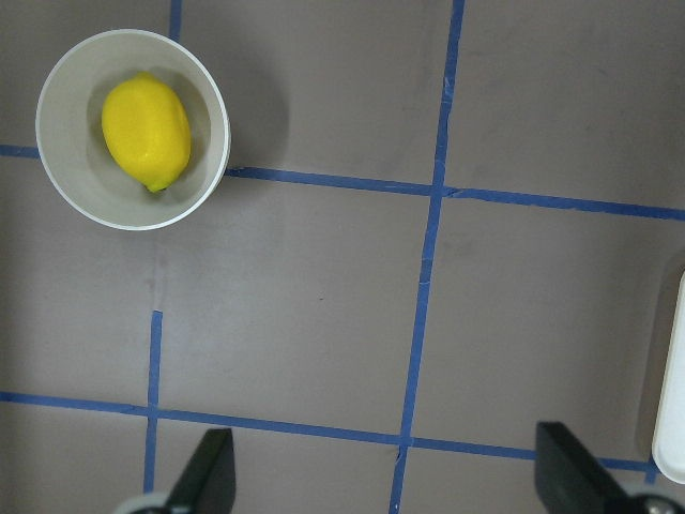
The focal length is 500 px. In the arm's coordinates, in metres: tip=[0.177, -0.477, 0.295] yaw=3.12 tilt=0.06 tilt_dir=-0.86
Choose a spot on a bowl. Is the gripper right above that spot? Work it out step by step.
Bowl: pixel (75, 172)
Spot straight below the gripper: (371, 296)
Error right in the picture ≈ -0.243 m
Error up in the picture ≈ 0.115 m
Picture right, in the arm's axes = (cos(yaw), sin(yaw)) = (cos(3.12), sin(3.12)) = (-1.000, 0.022)
Picture up, in the arm's axes = (-sin(yaw), cos(yaw)) = (-0.022, -1.000)
Move = error right * picture right + error up * picture up = -0.243 * (-1.000, 0.022) + 0.115 * (-0.022, -1.000) = (0.240, -0.120) m
Goal = tip + move = (0.177, -0.477) + (0.240, -0.120) = (0.417, -0.597) m
Distance to move = sqrt(0.240^2 + (-0.120)^2) = 0.268 m
Lined up (within 0.02 m)? 0.268 >= 0.02, so no
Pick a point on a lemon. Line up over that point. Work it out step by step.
Lemon: pixel (147, 132)
Spot straight below the gripper: (371, 296)
Error right in the picture ≈ -0.175 m
Error up in the picture ≈ 0.143 m
Picture right, in the arm's axes = (cos(yaw), sin(yaw)) = (cos(3.12), sin(3.12)) = (-1.000, 0.022)
Picture up, in the arm's axes = (-sin(yaw), cos(yaw)) = (-0.022, -1.000)
Move = error right * picture right + error up * picture up = -0.175 * (-1.000, 0.022) + 0.143 * (-0.022, -1.000) = (0.172, -0.147) m
Goal = tip + move = (0.177, -0.477) + (0.172, -0.147) = (0.349, -0.624) m
Distance to move = sqrt(0.172^2 + (-0.147)^2) = 0.226 m
Lined up before the move (within 0.02 m)? 0.226 >= 0.02, so no
